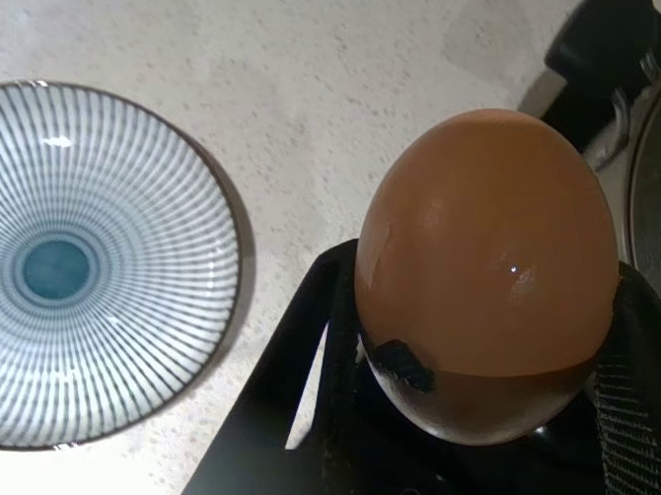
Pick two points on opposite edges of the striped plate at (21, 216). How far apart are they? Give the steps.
True size ≈ 17.1 cm
Edge pixels: (6, 84), (49, 446)
Apparent size = √((49 − 6)² + (446 − 84)²) = 365 px
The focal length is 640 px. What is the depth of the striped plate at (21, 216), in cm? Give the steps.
Distance = focal length × true size / apparent size = 640 × 17.1 / 365 = 30.0 cm
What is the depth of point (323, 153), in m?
0.360
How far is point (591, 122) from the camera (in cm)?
36.7
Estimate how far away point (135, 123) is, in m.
0.312
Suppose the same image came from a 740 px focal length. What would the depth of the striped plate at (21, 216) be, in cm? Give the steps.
Distance = focal length × true size / apparent size = 740 × 17.1 / 365 = 34.7 cm
